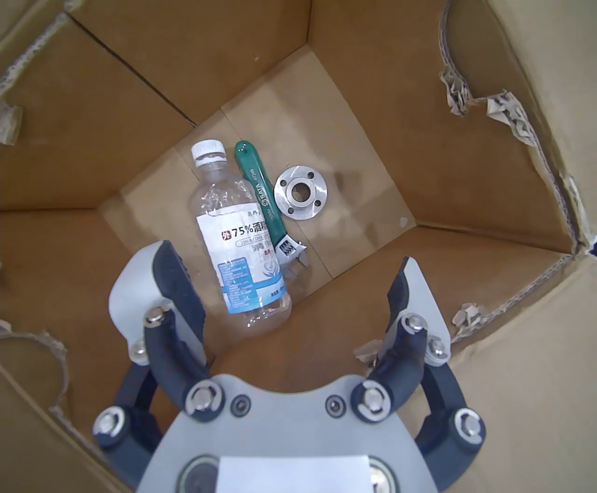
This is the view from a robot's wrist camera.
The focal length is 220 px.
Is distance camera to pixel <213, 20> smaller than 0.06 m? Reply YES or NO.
NO
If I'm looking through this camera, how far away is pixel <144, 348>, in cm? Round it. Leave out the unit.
8
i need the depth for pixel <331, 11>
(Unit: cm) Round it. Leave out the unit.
17
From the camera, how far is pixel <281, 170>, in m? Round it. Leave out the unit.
0.24
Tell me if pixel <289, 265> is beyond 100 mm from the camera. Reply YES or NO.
YES
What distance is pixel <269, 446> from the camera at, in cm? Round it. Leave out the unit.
5
